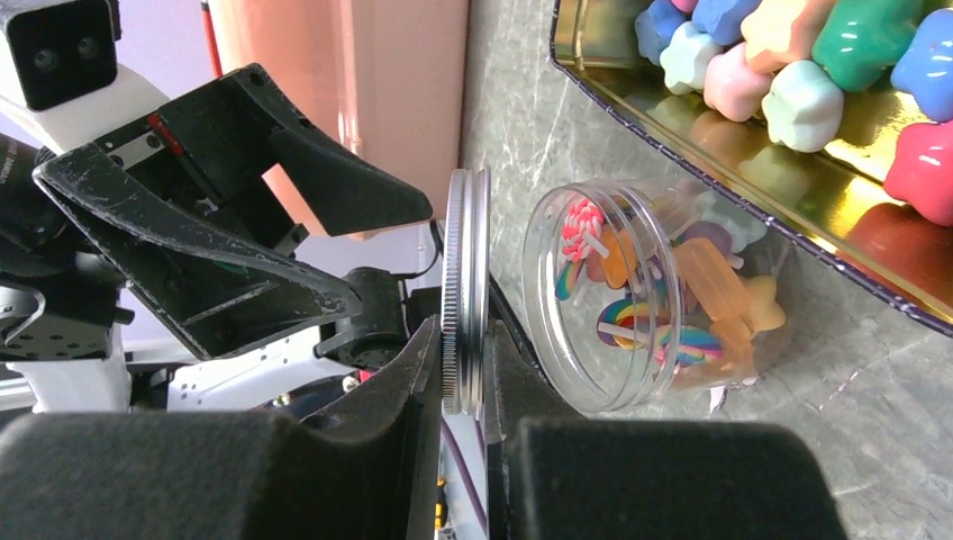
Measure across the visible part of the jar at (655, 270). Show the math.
Actual span ≈ 7.5 cm
Endpoints: (654, 180), (658, 396)
Span in pixels = √((658 - 654)² + (396 - 180)²) = 216 px
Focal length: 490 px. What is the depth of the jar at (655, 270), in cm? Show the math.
Distance = focal length × actual span / span in pixels = 490 × 7.5 / 216 = 17.0 cm
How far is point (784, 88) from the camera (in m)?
0.131
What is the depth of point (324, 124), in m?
0.443
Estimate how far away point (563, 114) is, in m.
0.297
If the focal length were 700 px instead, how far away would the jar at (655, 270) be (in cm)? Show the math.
Distance = focal length × actual span / span in pixels = 700 × 7.5 / 216 = 24.3 cm
